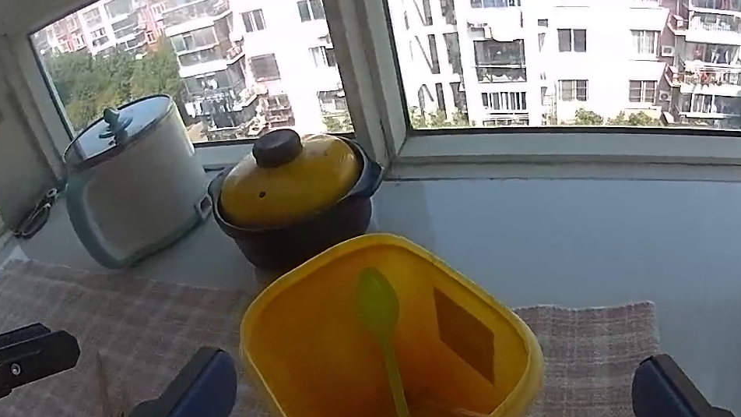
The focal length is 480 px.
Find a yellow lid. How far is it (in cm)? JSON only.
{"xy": [289, 178], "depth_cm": 43.0}
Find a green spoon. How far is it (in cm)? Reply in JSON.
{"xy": [376, 294], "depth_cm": 27.6}
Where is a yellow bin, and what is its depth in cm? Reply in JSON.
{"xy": [462, 350], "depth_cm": 27.7}
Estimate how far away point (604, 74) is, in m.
0.514
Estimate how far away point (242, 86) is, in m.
0.618
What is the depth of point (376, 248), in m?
0.275
